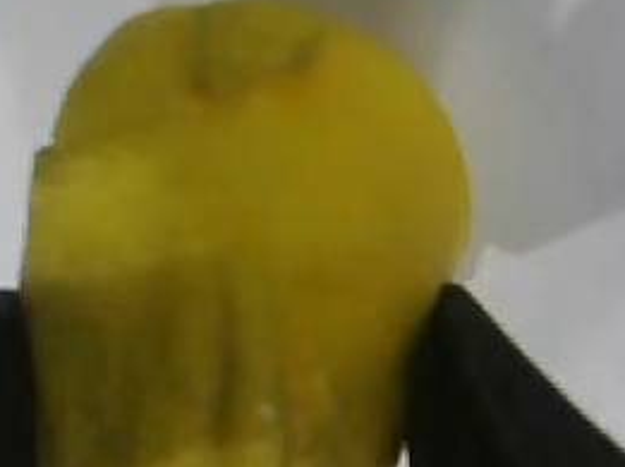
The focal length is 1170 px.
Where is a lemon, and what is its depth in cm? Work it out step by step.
Location: (247, 235)
Opposite edges: (28, 245), (402, 363)
Apparent span = sqrt((402 - 28)^2 + (363 - 245)^2) = 392 px
Real span: about 3.7 cm
Depth = focal length * real span / apparent span = 1170 * 3.7 / 392 = 11.0 cm
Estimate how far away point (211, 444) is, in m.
0.105
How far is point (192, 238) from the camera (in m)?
0.105
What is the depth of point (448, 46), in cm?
13.6
